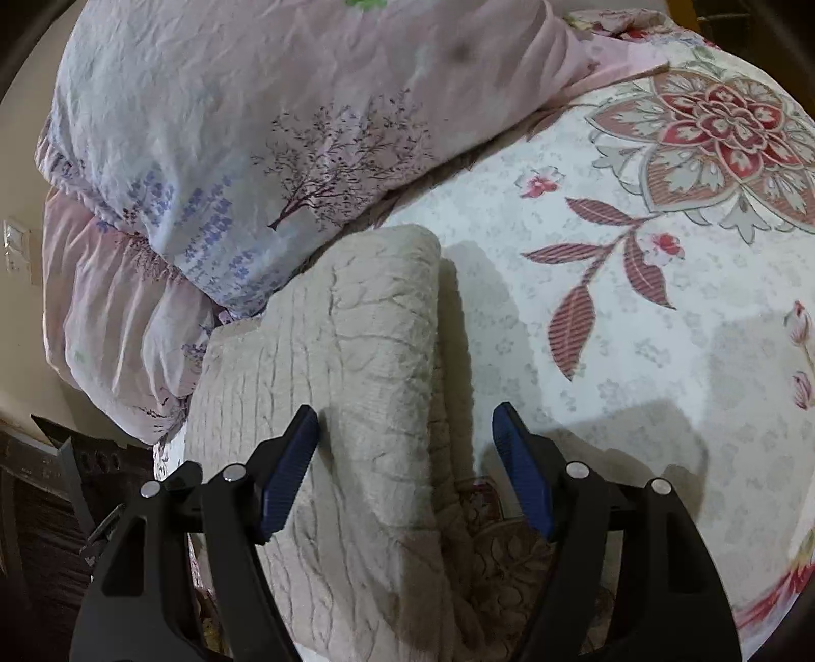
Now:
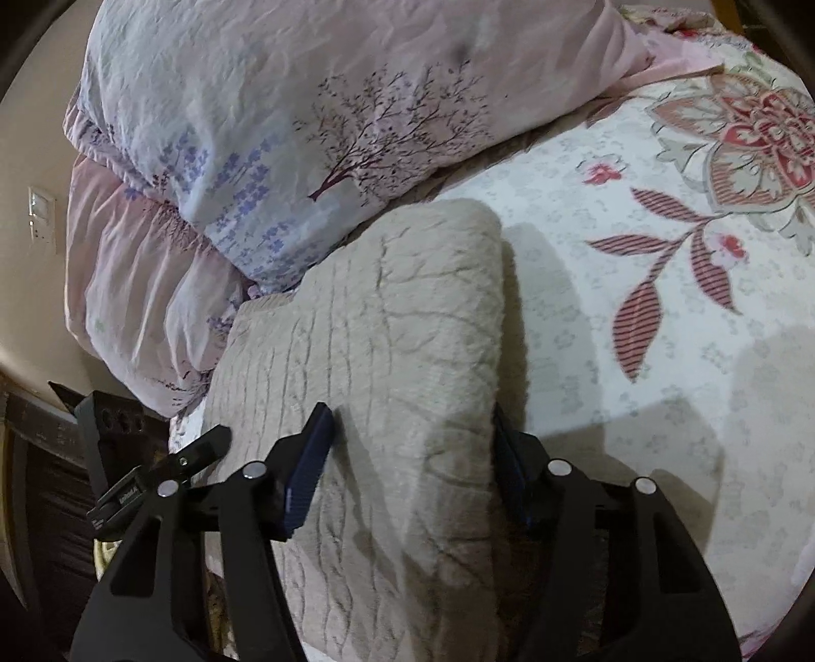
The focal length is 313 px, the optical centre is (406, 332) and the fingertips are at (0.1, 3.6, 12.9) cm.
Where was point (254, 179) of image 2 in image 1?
[218, 212]
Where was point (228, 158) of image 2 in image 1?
[193, 193]
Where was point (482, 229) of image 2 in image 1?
[418, 254]
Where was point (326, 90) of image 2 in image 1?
[278, 126]
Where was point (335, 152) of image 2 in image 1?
[291, 183]
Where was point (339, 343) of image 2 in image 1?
[300, 366]
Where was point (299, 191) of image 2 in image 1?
[260, 221]
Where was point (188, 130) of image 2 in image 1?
[154, 167]
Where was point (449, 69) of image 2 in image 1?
[390, 99]
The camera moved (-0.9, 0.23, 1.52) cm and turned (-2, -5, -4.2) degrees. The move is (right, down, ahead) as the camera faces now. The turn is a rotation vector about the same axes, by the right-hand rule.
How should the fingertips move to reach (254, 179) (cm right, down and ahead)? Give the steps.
Match in image 1: (218, 212)
Lens distortion: too large to triangulate
Depth by eye ≈ 18.4 cm
Right of the camera ≈ -10.8 cm
Down from the camera ≈ -10.9 cm
Offset = (right, down, depth) - fingertips = (-10.8, -10.9, 18.4) - (0.1, 3.6, 12.9) = (-10.9, -14.5, 5.5) cm
Would closing now pinch that exact spot? no
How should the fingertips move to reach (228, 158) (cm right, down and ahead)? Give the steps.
Match in image 1: (193, 193)
Lens distortion: too large to triangulate
Depth by eye ≈ 16.6 cm
Right of the camera ≈ -12.3 cm
Down from the camera ≈ -12.1 cm
Offset = (right, down, depth) - fingertips = (-12.3, -12.1, 16.6) - (0.1, 3.6, 12.9) = (-12.4, -15.7, 3.7) cm
Would closing now pinch that exact spot? no
